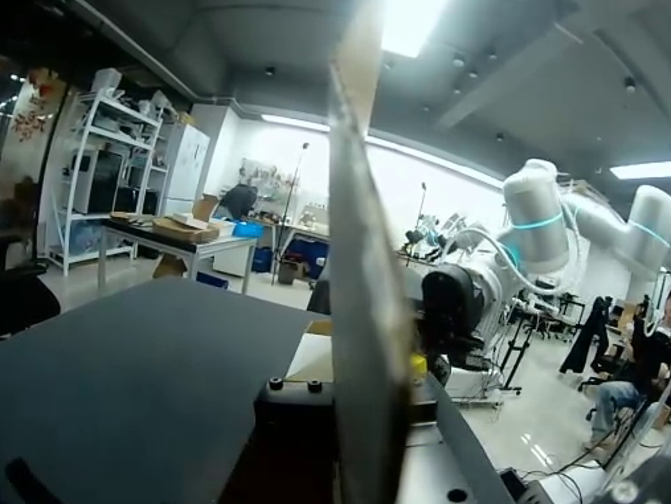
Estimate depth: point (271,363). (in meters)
0.426 meters

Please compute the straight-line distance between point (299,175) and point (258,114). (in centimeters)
134.7 centimeters

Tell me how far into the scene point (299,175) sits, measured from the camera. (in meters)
4.731 meters

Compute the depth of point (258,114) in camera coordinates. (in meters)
4.312 meters

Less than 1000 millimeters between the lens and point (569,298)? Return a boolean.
false

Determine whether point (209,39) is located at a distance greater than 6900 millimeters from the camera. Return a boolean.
false

